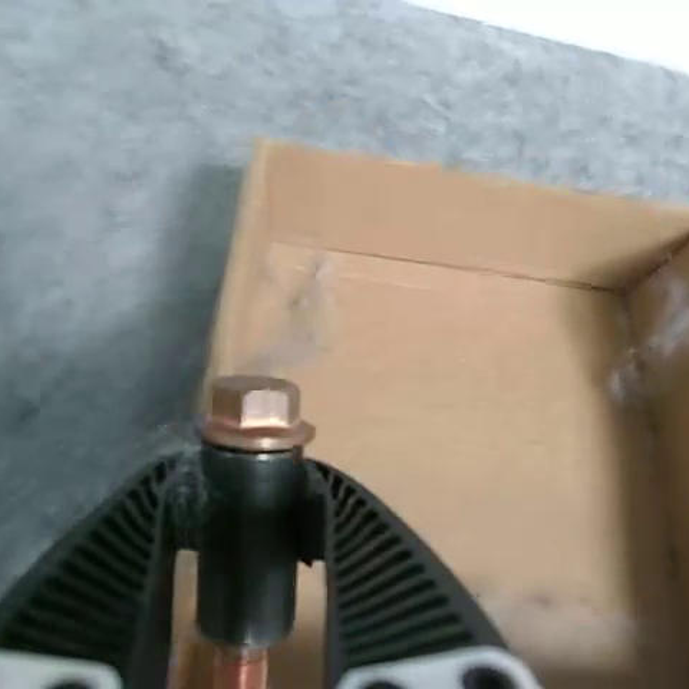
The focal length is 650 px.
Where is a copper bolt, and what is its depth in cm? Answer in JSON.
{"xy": [256, 415], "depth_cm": 11.2}
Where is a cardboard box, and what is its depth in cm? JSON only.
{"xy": [501, 345], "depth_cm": 25.3}
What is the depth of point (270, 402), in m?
0.113
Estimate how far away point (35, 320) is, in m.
0.236
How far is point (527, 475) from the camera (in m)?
0.228
